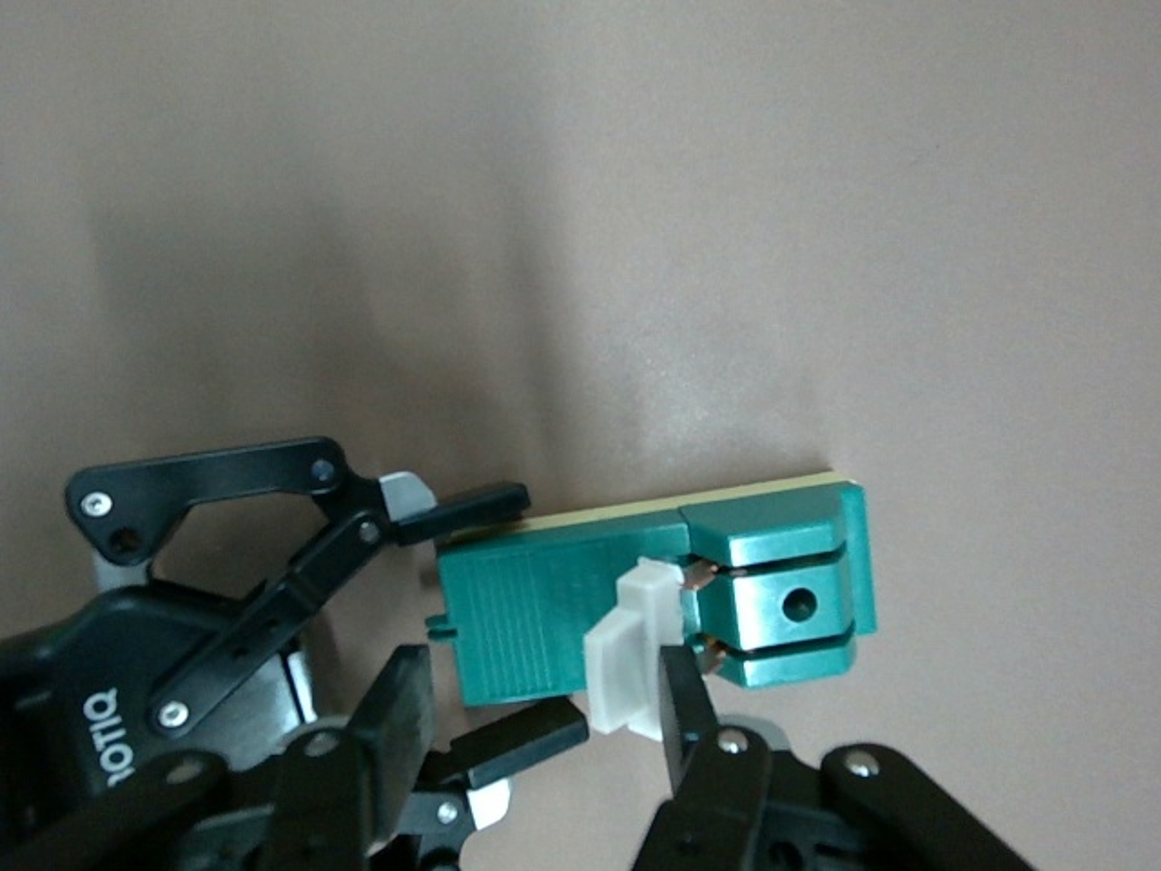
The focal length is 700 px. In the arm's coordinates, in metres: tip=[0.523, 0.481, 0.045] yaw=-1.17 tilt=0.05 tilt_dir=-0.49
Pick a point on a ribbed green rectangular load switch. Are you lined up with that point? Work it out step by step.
Ribbed green rectangular load switch: at (775, 594)
Where the gripper would land: (540, 646)
Gap right in the picture ≈ 0.060 m
Gap up in the picture ≈ 0.018 m
Picture right, in the arm's axes = (cos(yaw), sin(yaw)) = (cos(-1.17), sin(-1.17)) = (0.390, -0.921)
Picture up, in the arm's axes = (-sin(yaw), cos(yaw)) = (0.921, 0.390)
Move = gap right * picture right + gap up * picture up = 0.060 * (0.390, -0.921) + 0.018 * (0.921, 0.390) = (0.040, -0.048) m
Goal = tip + move = (0.523, 0.481) + (0.040, -0.048) = (0.563, 0.433) m
Distance to move = sqrt(0.040^2 + (-0.048)^2) = 0.062 m
Lined up (within 0.02 m)? 0.062 >= 0.02, so no
